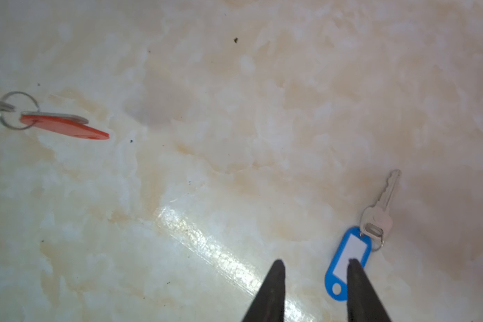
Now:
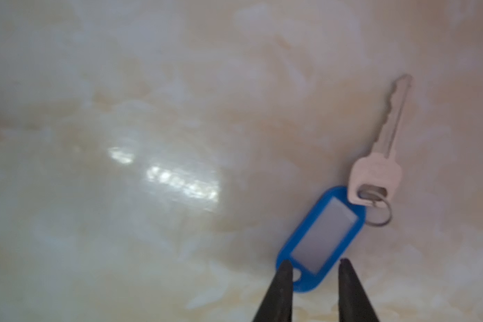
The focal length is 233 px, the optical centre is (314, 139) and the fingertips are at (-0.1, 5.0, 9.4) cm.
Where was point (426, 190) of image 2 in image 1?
[410, 237]
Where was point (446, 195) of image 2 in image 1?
[425, 245]
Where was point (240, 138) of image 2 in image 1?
[308, 190]
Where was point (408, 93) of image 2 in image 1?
[397, 179]
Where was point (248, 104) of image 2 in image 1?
[314, 174]
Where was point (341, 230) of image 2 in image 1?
[359, 255]
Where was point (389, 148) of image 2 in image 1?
[386, 206]
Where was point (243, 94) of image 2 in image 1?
[312, 169]
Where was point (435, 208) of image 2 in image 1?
[417, 252]
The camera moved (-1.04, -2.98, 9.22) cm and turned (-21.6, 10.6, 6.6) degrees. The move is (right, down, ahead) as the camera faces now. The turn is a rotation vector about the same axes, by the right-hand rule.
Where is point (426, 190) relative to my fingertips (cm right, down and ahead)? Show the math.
Same point in image 1: (410, 237)
Lens distortion: small
With the camera's turn undone = (410, 237) rotated by (21.6, -10.6, -6.6) degrees = (362, 134)
Disparity in x = 362 − 426 = -64 px
Pixels from centre = 362 − 314 = 48 px
Depth = (focal length × move right − pixels from centre × move ahead) ÷ disparity = (233 × (-1.04) − 48 × 9.22) ÷ (-64) = (-242.32 − 442.56) ÷ (-64) = -684.88 ÷ (-64) = 10.7 cm
Right of the camera = (x − centre x) × depth ÷ focal length = (426 − 314) × 10.7 ÷ 233 = 5.1 cm
Down from the camera = (y − centre y) × depth ÷ focal length = (190 − 139) × 10.7 ÷ 233 = 2.3 cm
From the fingertips = (right, down, depth) − fingertips = (5.1, 2.3, 10.7) − (-0.1, 5.0, 9.4) = (5.2, -2.7, 1.3) cm
Between the fingers? no
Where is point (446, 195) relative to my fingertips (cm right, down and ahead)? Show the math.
Same point in image 1: (425, 245)
Lens distortion: small
With the camera's turn undone = (425, 245) rotated by (21.6, -10.6, -6.6) degrees = (374, 138)
Disparity in x = 374 − 446 = -72 px
Pixels from centre = 374 − 314 = 60 px
Depth = (focal length × move right − pixels from centre × move ahead) ÷ disparity = (233 × (-1.04) − 60 × 9.22) ÷ (-72) = (-242.32 − 553.2) ÷ (-72) = -795.52 ÷ (-72) = 11.0 cm
Right of the camera = (x − centre x) × depth ÷ focal length = (446 − 314) × 11.0 ÷ 233 = 6.2 cm
Down from the camera = (y − centre y) × depth ÷ focal length = (195 − 139) × 11.0 ÷ 233 = 2.6 cm
From the fingertips = (right, down, depth) − fingertips = (6.2, 2.6, 11.0) − (-0.1, 5.0, 9.4) = (6.3, -2.4, 1.6) cm
Between the fingers? no
